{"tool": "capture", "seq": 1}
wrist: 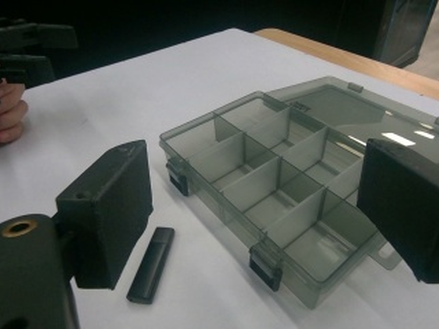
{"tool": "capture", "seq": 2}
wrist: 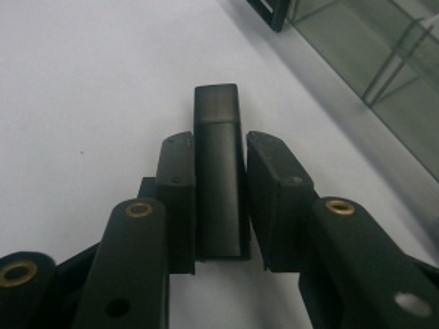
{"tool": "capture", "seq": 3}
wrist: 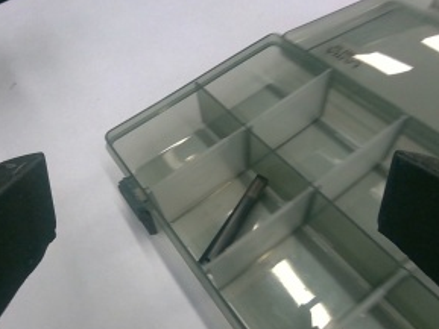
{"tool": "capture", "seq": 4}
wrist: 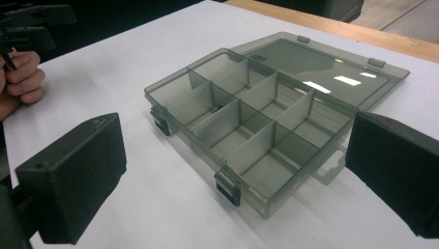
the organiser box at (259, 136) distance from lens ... 20.4 cm
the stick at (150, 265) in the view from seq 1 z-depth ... 22.2 cm
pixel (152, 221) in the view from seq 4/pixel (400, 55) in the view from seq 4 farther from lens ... pixel (400, 55) in the view from seq 4
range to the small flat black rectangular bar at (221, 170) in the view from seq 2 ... 9.8 cm
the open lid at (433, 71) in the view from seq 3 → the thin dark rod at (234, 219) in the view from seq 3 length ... 17.7 cm
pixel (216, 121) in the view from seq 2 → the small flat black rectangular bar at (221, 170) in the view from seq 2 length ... 1.7 cm
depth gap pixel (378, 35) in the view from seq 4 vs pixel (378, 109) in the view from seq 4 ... 14.6 cm
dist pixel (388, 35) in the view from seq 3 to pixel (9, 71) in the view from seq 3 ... 32.4 cm
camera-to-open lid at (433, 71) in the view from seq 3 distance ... 24.1 cm
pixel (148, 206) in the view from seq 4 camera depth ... 20.9 cm
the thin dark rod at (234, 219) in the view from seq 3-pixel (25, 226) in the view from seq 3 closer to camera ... pixel (25, 226) in the view from seq 3
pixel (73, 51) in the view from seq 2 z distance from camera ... 14.4 cm
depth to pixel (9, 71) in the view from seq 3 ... 29.3 cm
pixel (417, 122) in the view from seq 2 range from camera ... 10.7 cm
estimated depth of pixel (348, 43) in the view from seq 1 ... 138.7 cm
